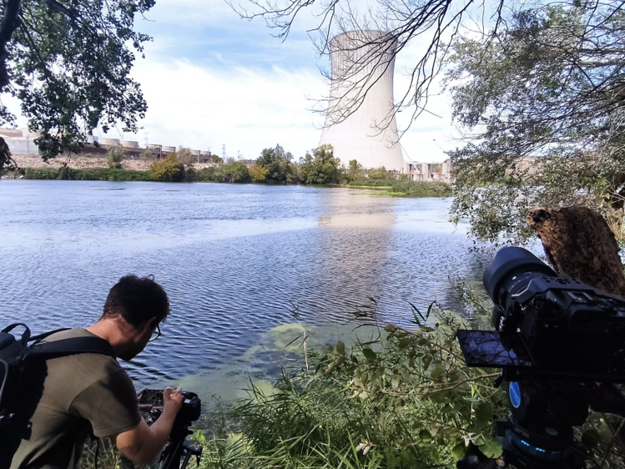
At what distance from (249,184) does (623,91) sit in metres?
38.2

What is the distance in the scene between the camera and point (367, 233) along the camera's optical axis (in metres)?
12.3

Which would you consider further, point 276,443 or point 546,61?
point 546,61

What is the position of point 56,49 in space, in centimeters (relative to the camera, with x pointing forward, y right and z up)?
(338, -201, 145)

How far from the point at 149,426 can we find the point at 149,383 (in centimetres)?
256

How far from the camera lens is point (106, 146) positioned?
37857 millimetres

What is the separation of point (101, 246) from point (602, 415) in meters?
9.35

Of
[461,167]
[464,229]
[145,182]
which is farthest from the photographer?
[145,182]

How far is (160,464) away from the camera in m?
1.42

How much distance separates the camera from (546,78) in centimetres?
430

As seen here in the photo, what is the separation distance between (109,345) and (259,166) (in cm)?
4431

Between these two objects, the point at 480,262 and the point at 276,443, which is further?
the point at 480,262

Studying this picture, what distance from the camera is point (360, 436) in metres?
1.95

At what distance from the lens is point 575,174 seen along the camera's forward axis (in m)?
4.46

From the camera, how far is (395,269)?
786 cm

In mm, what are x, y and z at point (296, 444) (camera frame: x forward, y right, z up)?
(2002, -74, -975)

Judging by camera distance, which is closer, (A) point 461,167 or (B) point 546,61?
(B) point 546,61

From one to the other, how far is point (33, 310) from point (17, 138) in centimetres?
2023

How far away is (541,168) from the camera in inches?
194

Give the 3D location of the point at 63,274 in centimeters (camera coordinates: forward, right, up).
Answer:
(698, -403, -66)

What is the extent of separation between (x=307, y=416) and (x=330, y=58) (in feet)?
7.75

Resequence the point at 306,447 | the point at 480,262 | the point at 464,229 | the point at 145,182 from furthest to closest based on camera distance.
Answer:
the point at 145,182
the point at 464,229
the point at 480,262
the point at 306,447

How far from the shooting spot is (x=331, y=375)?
2.69 meters
